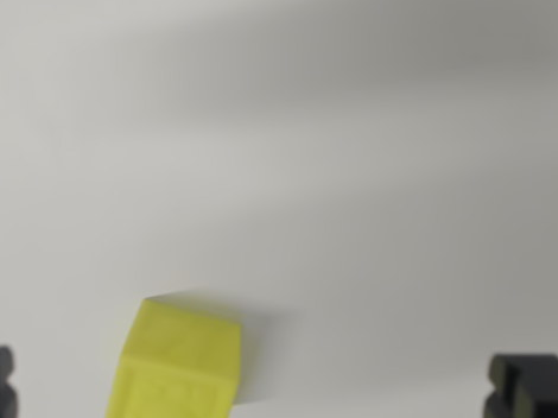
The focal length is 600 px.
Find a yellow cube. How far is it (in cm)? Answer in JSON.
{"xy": [177, 377], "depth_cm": 27.2}
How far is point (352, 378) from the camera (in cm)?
33.1
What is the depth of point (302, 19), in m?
0.274
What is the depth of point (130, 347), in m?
0.275
